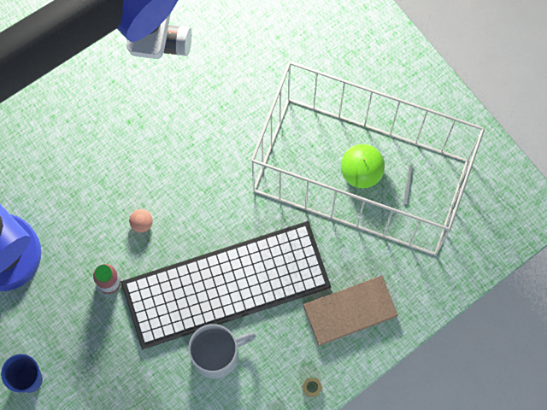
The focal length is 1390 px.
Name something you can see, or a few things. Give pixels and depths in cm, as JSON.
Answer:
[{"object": "cup", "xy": [21, 374], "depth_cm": 247.4}, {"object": "mug", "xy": [215, 350], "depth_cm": 248.4}]

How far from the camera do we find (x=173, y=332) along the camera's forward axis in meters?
2.480

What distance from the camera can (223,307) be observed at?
249.3 cm

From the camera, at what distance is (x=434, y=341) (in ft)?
10.713

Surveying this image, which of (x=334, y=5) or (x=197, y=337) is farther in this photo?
(x=334, y=5)

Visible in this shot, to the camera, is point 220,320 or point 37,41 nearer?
point 37,41

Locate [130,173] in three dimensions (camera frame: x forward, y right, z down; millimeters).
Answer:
(2568, -265, -58)

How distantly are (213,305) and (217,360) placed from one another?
98mm

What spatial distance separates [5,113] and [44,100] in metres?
0.077

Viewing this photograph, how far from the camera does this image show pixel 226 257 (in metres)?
2.512

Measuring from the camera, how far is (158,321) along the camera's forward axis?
97.78 inches

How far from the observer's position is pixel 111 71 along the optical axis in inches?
103.01

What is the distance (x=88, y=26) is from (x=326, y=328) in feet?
2.596

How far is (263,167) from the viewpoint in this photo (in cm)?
256.5

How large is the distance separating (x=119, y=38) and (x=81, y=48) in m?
0.680

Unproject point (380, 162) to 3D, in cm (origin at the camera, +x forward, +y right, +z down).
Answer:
(250.8, 19.4, -7.6)

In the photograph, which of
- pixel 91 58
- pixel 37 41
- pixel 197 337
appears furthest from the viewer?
pixel 91 58

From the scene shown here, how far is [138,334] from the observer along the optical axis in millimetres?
2481
